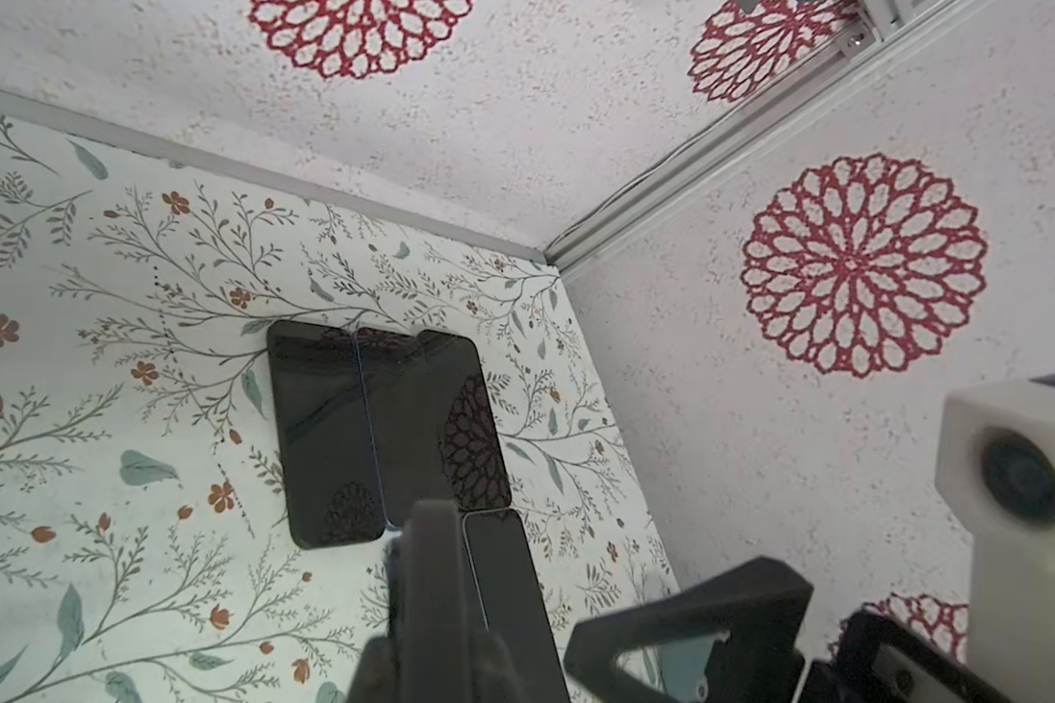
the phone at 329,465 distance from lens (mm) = 419
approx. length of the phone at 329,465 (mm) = 142
